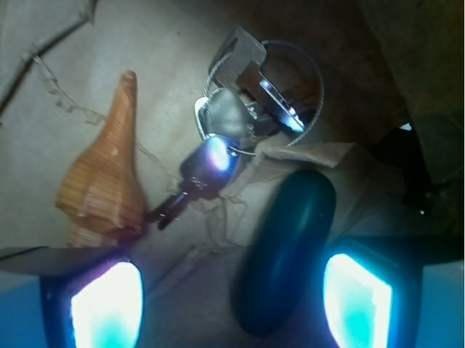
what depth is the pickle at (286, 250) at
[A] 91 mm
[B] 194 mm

A

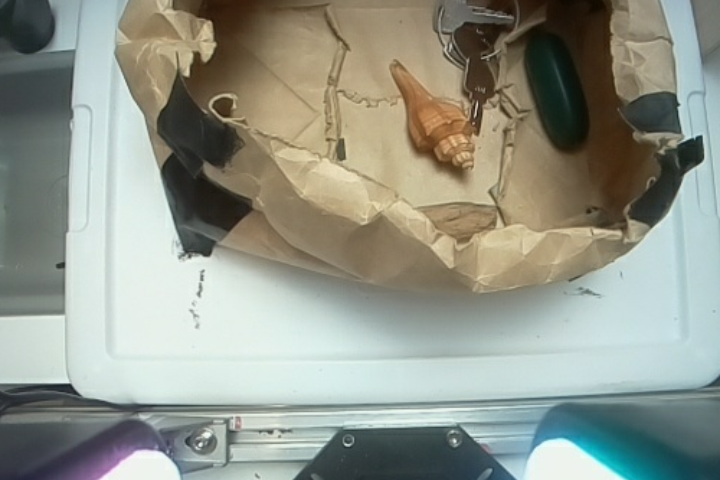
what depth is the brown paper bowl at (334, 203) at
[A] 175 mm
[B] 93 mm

A

